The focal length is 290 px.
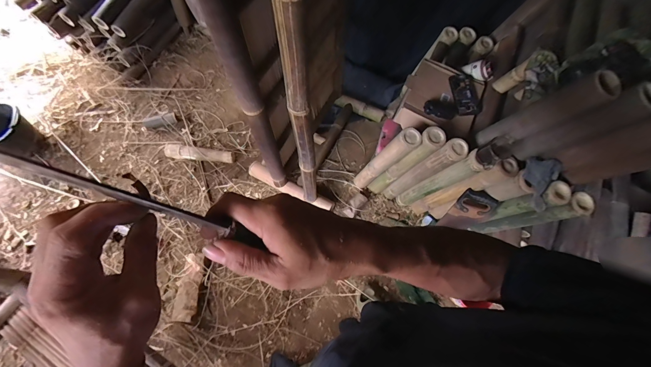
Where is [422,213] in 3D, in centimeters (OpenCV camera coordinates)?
(48.1, 14.9, 145.4)

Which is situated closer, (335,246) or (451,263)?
(335,246)

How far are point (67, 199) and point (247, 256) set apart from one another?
5.965ft

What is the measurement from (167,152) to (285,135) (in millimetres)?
732

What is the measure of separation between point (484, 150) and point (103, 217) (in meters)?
0.932

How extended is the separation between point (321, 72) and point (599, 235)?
1.378 m

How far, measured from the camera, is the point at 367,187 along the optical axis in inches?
58.66

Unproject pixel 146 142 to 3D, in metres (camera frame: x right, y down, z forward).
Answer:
(-1.006, -0.232, 1.649)

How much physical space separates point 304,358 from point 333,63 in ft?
4.293

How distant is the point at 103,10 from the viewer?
1.459m

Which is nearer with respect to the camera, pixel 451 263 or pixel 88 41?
pixel 451 263

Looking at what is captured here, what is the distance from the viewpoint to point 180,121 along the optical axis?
5.515 ft

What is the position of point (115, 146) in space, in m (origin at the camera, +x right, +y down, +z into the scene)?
(-1.174, -0.208, 1.642)

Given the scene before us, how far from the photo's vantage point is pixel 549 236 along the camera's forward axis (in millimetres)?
1250

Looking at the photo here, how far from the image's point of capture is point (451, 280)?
295mm

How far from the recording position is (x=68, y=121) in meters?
1.669

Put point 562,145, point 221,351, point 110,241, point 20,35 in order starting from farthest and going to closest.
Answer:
point 20,35, point 110,241, point 221,351, point 562,145

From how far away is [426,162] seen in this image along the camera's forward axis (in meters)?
1.056

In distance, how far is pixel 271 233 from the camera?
218 mm

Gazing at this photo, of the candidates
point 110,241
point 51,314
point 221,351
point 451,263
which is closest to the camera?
point 51,314

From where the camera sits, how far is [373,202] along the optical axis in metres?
1.507

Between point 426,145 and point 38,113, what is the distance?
205.3 centimetres

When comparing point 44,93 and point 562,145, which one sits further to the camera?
point 44,93
